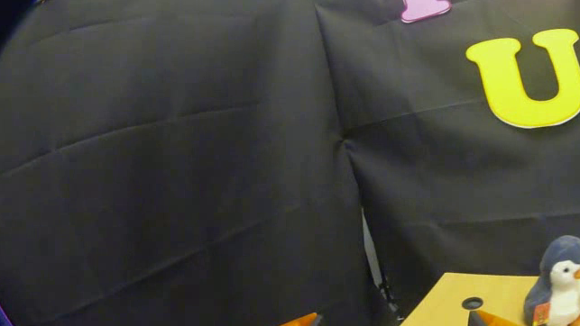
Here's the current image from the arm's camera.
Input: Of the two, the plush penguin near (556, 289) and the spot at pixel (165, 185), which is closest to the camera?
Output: The plush penguin near (556, 289).
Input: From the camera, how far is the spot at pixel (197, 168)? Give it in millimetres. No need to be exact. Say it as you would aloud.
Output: Seven hundred thirty-seven millimetres.
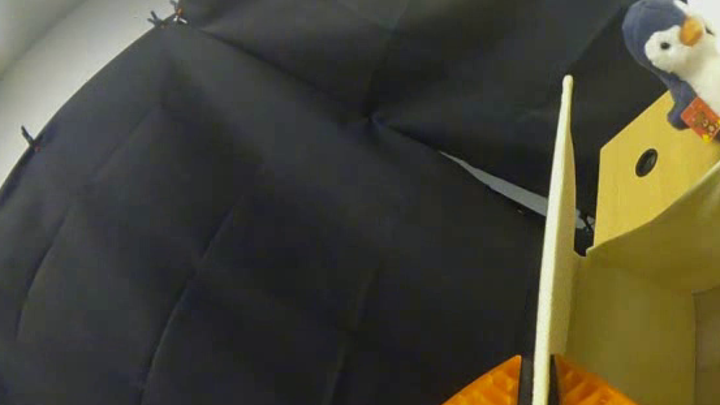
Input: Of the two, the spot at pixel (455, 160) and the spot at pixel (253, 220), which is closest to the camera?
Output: The spot at pixel (253, 220).
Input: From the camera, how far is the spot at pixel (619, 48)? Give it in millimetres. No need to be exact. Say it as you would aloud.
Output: Six hundred fifty-eight millimetres.
